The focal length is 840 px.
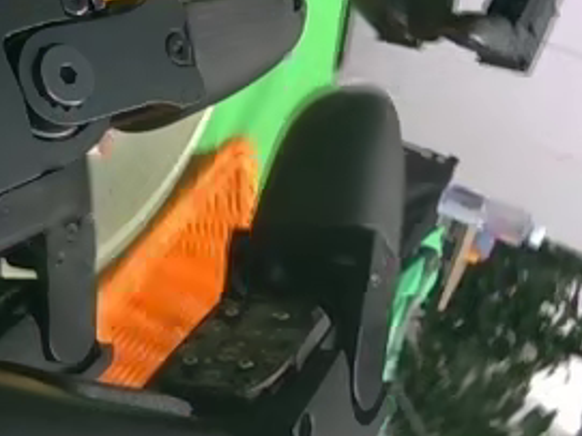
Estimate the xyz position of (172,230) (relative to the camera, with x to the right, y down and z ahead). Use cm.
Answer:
(-6.2, 0.7, 43.6)

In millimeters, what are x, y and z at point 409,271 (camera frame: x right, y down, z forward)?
(181, 84, 1296)

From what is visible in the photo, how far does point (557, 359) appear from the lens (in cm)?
464.8

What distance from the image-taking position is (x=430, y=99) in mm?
2952

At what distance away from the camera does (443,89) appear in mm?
2898

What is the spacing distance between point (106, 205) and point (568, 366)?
4.741 meters

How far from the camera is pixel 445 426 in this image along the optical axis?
4.322 metres

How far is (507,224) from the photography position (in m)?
1.382

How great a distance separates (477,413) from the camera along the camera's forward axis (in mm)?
4332

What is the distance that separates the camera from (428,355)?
447.6 centimetres

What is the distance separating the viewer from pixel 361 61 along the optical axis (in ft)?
9.728

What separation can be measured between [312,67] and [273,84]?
10.3cm

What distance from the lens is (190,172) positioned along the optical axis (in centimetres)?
50.5

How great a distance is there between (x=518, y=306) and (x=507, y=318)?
0.320ft

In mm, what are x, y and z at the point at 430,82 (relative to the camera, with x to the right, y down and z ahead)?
(477, -463, 2910)
